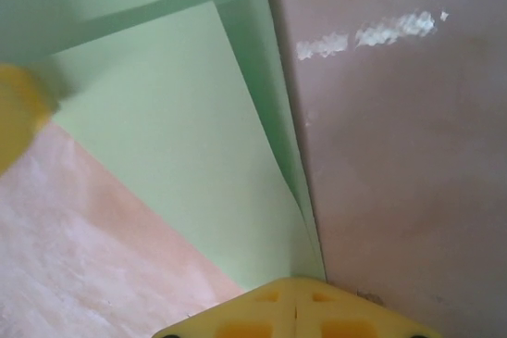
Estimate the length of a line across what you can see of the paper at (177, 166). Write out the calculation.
Actual size ≈ 6.6 cm
Edges: (121, 31), (219, 267)
Apparent size = sqrt((219 - 121)^2 + (267 - 31)^2) = 256 px
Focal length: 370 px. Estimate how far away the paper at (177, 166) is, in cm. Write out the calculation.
Distance = focal length * actual size / apparent size = 370 * 6.6 / 256 = 9.5 cm
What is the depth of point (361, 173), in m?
0.070
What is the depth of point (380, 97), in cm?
6.3
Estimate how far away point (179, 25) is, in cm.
7.7
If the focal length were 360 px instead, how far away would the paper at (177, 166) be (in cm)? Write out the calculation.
Distance = focal length * actual size / apparent size = 360 * 6.6 / 256 = 9.3 cm
